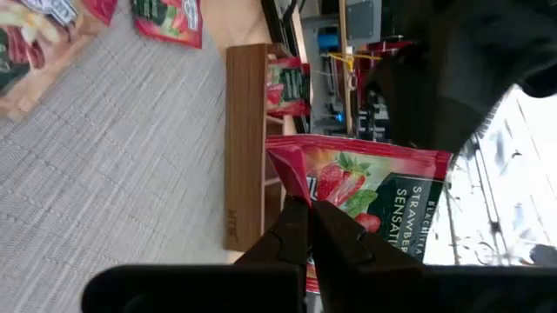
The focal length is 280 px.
Identify whichever of the surface at (262,56) and the surface at (465,213) lies farther from the camera.
A) the surface at (262,56)
B) the surface at (465,213)

B

For my depth test, please say which of the surface at (52,280) and the surface at (507,129) is the farther object.
A) the surface at (52,280)
B) the surface at (507,129)

B

Estimate, in the real 3D scene, the distance from the surface at (505,52) to the surface at (465,213).
A) 185.9 inches
B) 407.6 inches

A

